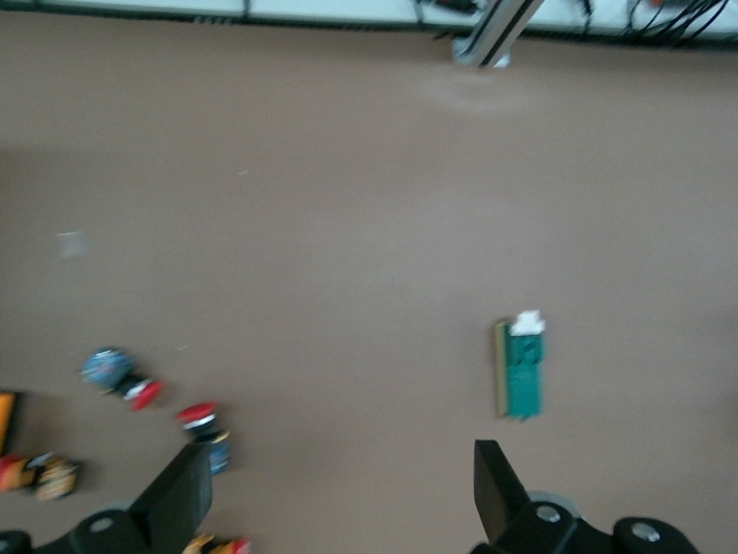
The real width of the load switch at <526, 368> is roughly 60 mm.
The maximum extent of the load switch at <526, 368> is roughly 134 mm.
